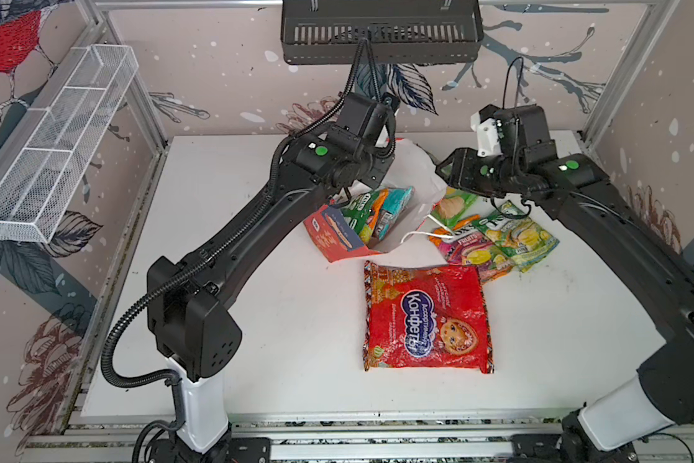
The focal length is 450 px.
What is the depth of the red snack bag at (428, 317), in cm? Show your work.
Actual size ≈ 23.4 cm
Edge pixels: (366, 315), (489, 319)
Size in pixels = √((489 - 366)² + (319 - 315)²) = 123 px
Distance = focal length × actual size / size in pixels = 450 × 23.4 / 123 = 85.6 cm
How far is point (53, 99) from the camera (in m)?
0.80
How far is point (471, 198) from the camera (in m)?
1.05
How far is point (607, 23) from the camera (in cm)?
100.8
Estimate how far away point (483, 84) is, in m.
1.17
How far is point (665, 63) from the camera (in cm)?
100.7
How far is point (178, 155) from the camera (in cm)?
123.0
